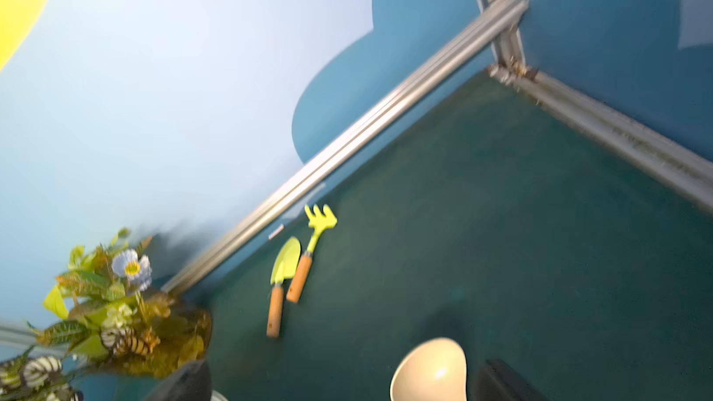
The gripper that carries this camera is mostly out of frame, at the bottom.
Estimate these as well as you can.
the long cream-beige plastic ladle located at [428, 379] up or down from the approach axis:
down
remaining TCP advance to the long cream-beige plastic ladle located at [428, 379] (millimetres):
157
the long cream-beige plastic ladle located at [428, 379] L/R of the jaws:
right
